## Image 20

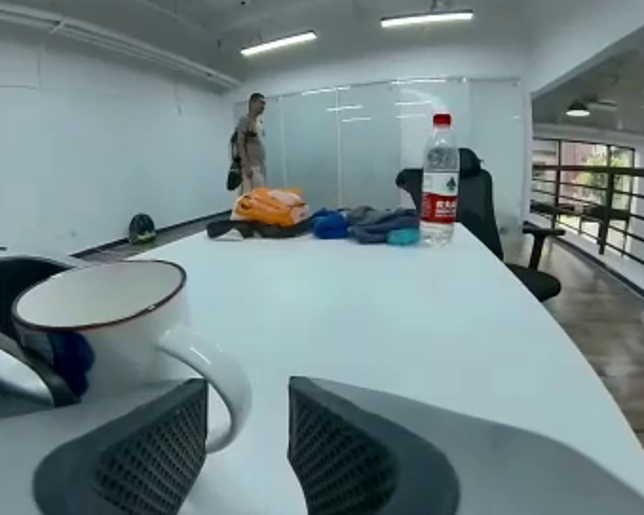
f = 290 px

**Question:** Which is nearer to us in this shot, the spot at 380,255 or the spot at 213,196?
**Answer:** The spot at 380,255

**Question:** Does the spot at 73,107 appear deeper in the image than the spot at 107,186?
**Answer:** No

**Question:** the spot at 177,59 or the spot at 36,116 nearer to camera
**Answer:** The spot at 36,116

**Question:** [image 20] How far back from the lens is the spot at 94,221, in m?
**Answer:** Approx. 2.90 m

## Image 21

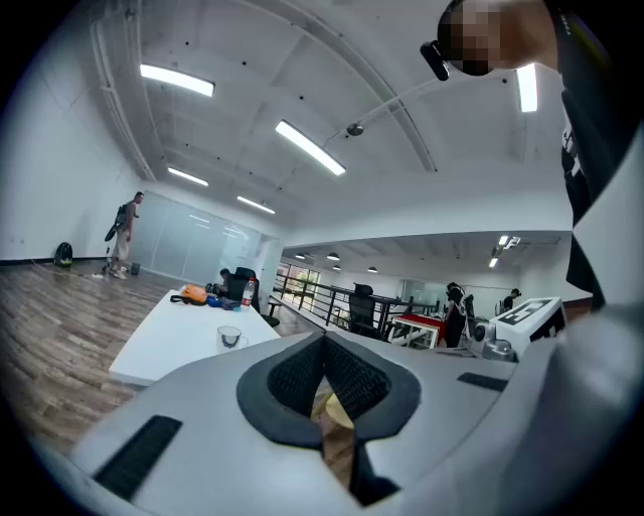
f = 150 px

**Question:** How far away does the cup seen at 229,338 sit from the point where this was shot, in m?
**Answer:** Approx. 0.38 m

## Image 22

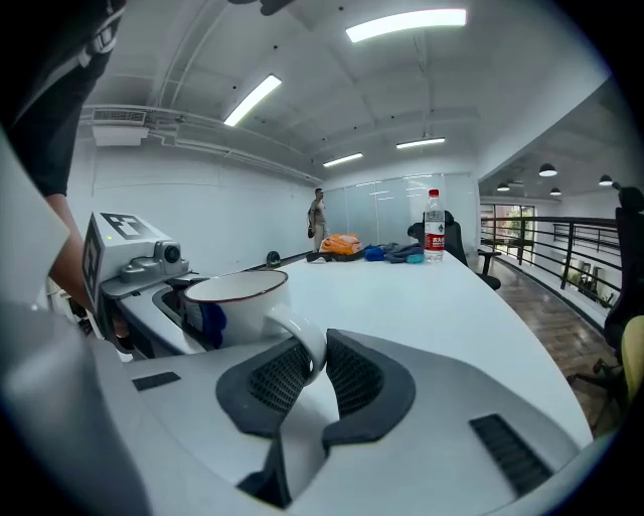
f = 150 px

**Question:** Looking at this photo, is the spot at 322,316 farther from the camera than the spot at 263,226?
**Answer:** No

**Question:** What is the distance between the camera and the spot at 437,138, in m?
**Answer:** Approx. 2.49 m

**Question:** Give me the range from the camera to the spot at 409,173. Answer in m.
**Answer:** Approx. 3.92 m

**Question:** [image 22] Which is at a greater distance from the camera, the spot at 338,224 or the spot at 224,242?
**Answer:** The spot at 338,224

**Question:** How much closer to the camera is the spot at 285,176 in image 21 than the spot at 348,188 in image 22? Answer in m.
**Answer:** 0.94 m

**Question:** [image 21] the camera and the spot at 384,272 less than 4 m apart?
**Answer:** No

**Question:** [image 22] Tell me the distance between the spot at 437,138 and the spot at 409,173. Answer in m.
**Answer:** Approx. 1.45 m

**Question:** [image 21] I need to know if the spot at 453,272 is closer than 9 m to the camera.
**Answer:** Yes

